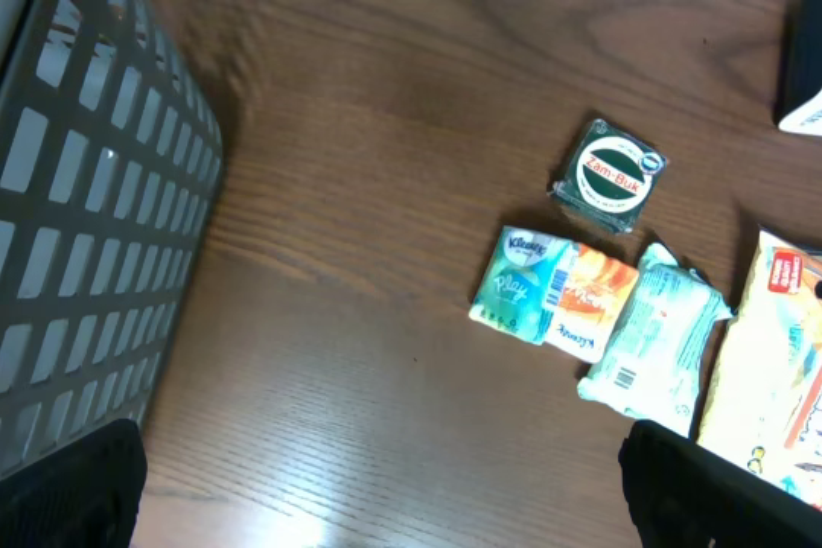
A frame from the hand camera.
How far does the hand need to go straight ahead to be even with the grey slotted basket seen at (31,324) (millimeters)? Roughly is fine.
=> 89 mm or so.
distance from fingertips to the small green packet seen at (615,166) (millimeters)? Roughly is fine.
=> 334 mm in a straight line.
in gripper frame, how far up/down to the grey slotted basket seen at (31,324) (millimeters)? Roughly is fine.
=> Move 28 mm down.
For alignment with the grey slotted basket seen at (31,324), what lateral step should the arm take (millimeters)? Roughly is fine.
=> Looks like 133 mm left.
